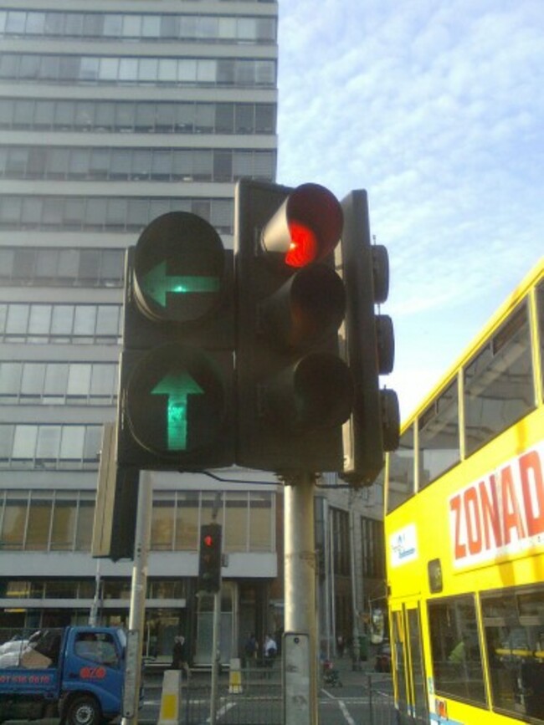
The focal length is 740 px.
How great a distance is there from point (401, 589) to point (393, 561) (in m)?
0.52

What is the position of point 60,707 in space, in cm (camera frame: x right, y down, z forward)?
(-423, 690, 1472)

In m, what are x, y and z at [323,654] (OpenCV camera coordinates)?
(2.62, 14.84, 37.38)

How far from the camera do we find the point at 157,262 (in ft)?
9.25

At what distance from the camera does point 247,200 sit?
312cm

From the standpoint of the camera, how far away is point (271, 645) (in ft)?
100

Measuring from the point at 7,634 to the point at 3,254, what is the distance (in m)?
23.7

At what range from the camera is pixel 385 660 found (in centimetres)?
2916

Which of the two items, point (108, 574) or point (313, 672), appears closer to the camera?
point (313, 672)

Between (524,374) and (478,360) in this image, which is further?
(478,360)

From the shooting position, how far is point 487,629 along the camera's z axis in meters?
5.73

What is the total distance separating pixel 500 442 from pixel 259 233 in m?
3.42

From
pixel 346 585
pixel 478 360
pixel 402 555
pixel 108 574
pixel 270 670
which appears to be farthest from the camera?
pixel 346 585

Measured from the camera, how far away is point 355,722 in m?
15.3

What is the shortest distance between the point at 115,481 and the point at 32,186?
32569mm

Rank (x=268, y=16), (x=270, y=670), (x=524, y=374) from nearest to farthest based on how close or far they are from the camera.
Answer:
(x=524, y=374), (x=270, y=670), (x=268, y=16)

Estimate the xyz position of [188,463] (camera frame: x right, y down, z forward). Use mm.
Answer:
(-303, 369, 2680)

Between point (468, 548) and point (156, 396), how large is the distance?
4.34 metres

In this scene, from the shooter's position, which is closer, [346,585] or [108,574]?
[108,574]

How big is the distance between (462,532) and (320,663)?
23175 millimetres

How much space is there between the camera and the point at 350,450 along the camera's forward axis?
2799mm

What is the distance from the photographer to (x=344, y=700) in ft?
68.1

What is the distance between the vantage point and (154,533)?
1271 inches
